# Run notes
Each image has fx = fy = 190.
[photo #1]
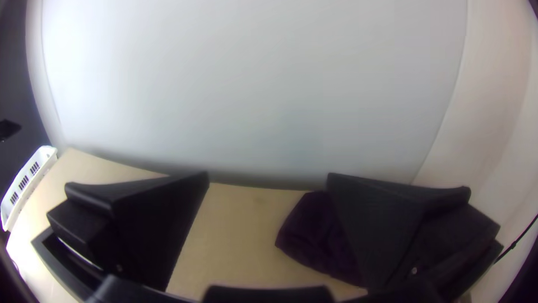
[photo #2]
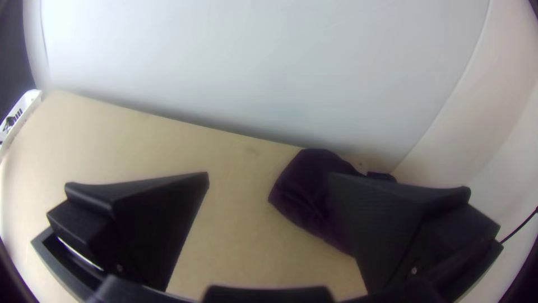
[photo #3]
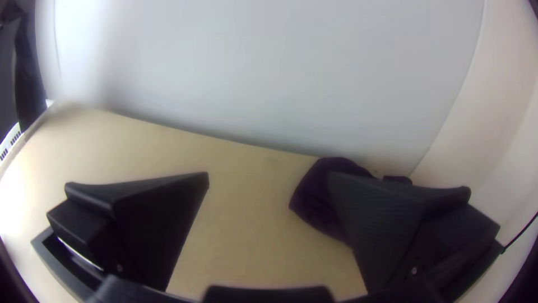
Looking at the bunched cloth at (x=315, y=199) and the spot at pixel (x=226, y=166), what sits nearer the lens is the bunched cloth at (x=315, y=199).
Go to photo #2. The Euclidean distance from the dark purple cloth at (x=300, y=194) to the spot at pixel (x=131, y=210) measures 12.3 inches.
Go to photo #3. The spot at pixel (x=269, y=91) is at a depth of 20.2 inches.
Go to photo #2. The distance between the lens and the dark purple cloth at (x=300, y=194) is 12.9 inches.
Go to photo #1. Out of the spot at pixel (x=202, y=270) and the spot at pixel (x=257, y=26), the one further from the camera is the spot at pixel (x=257, y=26).
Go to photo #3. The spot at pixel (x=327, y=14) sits 14.8 inches from the camera.
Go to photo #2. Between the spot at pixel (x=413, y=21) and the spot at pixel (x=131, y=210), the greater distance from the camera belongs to the spot at pixel (x=413, y=21).
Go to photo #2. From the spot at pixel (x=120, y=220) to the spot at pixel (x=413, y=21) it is 22.5 inches.
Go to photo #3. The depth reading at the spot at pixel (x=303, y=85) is 19.4 inches.
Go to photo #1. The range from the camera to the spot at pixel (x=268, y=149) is 21.9 inches.
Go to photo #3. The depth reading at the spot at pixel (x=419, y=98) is 18.1 inches.
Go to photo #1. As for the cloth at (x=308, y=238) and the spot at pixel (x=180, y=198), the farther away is the cloth at (x=308, y=238).
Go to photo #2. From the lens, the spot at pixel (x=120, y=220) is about 1.5 inches away.
